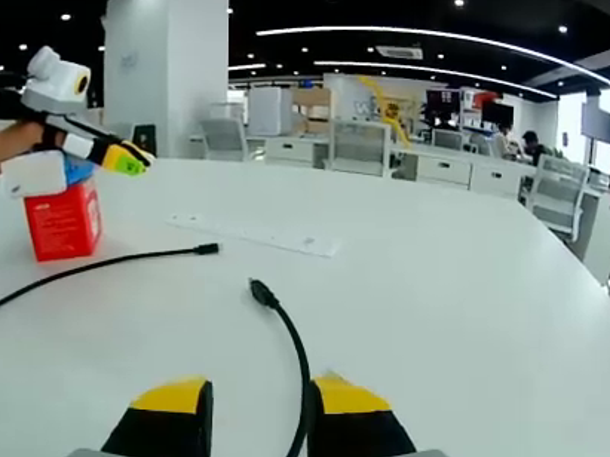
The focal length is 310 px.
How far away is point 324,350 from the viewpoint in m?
0.228

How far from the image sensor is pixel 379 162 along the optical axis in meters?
2.141

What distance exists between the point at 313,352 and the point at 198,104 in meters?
3.113

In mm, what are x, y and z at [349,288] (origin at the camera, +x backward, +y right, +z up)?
(-320, 47, -62)

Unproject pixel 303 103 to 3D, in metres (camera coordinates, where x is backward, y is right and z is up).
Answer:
(-2.892, 0.013, 1.218)

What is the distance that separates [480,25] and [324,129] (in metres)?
3.436

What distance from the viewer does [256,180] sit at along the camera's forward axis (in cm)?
78.8

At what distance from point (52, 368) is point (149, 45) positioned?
321.4cm

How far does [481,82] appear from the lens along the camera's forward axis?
562.4 centimetres

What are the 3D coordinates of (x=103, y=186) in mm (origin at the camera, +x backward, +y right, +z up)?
(-691, -521, 112)

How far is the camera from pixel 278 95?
2.221m

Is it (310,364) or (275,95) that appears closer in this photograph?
(310,364)

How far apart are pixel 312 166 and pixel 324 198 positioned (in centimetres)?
172.8

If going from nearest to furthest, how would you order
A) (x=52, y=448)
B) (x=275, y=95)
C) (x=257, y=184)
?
(x=52, y=448) → (x=257, y=184) → (x=275, y=95)

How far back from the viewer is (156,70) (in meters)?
2.449

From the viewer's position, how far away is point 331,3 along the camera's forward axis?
362.7 centimetres

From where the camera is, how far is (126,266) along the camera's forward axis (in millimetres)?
321

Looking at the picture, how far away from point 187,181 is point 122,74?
9.339 feet

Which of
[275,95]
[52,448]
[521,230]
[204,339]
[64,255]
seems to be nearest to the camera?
[52,448]

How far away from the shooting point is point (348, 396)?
93 mm

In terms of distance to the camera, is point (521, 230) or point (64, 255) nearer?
point (64, 255)

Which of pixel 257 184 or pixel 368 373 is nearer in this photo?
pixel 368 373

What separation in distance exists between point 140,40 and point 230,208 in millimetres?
3008
